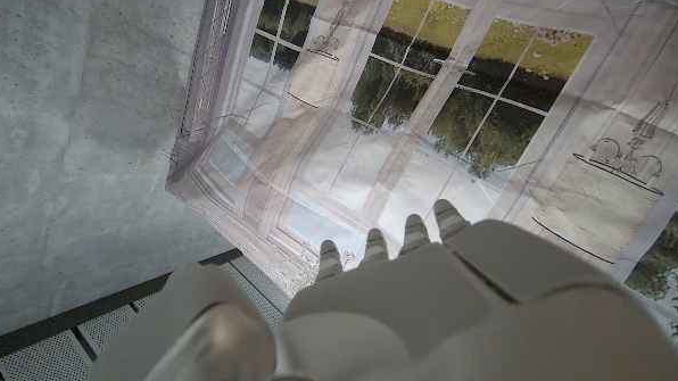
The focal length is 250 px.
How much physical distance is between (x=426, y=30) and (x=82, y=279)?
141.2 centimetres

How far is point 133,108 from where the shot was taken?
82.5cm

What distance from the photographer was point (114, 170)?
86.8cm

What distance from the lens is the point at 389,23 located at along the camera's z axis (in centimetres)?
54.6

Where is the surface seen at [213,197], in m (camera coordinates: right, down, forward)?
(-0.361, 0.019, 0.715)

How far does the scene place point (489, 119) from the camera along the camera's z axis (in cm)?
44.2

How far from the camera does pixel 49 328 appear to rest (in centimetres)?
90.7

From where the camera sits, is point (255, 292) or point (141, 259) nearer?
point (141, 259)

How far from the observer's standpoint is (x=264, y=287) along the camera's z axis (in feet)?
5.116

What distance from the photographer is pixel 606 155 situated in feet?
1.255

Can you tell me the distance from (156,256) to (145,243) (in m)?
0.118

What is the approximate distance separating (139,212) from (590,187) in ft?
4.486

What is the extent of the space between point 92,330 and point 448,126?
4.704 feet

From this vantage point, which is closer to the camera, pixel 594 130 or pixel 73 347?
pixel 594 130

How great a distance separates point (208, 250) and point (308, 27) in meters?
1.382

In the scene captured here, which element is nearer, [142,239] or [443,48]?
[443,48]

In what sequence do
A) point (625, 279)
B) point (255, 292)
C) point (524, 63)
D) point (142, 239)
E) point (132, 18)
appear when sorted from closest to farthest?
point (625, 279) → point (524, 63) → point (132, 18) → point (142, 239) → point (255, 292)

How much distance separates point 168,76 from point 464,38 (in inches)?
35.78

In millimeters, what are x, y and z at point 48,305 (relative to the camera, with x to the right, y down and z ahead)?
(-1090, 397, 906)

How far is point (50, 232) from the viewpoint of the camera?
0.798m

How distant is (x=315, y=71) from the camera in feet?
2.023

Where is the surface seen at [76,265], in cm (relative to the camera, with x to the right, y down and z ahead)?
(-99.2, 26.2, 92.0)

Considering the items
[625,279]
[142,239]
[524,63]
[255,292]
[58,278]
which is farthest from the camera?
[255,292]
